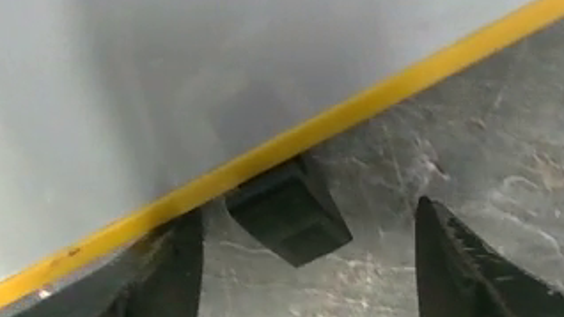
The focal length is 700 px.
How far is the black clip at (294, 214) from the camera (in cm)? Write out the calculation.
Actual size: about 1.8 cm
Opposite edges: (254, 236), (329, 196)
Apparent size = sqrt((329 - 254)^2 + (236 - 196)^2) = 85 px
Depth = focal length * actual size / apparent size = 700 * 1.8 / 85 = 14.8 cm
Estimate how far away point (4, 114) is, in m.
0.143
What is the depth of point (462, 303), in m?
0.114
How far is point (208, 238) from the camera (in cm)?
15.3
